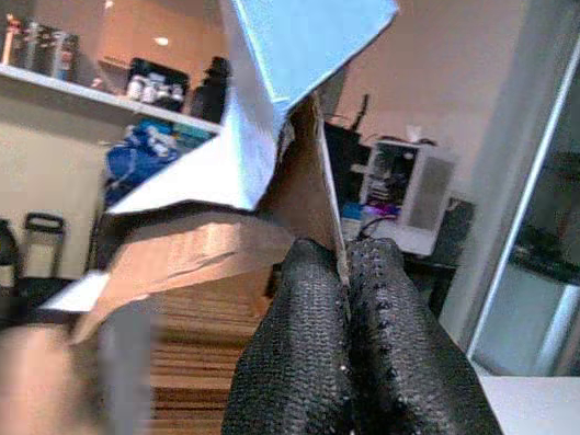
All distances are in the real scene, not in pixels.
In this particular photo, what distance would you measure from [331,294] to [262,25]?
0.06 meters

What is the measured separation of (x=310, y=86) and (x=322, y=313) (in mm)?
47

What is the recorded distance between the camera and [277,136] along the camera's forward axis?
0.10 m

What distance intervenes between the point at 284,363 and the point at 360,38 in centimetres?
6.3

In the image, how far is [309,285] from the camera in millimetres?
73

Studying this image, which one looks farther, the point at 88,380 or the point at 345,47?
the point at 88,380

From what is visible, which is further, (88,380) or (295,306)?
(88,380)

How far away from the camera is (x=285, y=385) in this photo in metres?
0.06

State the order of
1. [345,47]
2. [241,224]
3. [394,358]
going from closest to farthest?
[394,358] < [345,47] < [241,224]

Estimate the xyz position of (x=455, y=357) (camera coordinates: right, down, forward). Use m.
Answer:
(0.024, 0.020, 0.063)

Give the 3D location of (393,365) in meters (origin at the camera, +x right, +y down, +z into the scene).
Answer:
(0.014, 0.020, 0.060)

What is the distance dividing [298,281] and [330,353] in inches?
0.62

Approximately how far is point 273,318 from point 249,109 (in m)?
0.06

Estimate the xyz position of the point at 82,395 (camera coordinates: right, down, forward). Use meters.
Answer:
(-0.079, 0.068, 0.171)

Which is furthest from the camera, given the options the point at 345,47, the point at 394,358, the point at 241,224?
the point at 241,224

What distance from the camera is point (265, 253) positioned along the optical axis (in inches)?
4.85

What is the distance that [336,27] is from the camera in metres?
0.09

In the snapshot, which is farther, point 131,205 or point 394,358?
point 131,205

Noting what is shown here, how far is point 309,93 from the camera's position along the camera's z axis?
9.0cm

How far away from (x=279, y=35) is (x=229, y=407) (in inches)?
2.79

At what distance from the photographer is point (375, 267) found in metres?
0.08

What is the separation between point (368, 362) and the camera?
0.06 meters

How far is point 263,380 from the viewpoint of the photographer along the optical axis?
6.0 cm
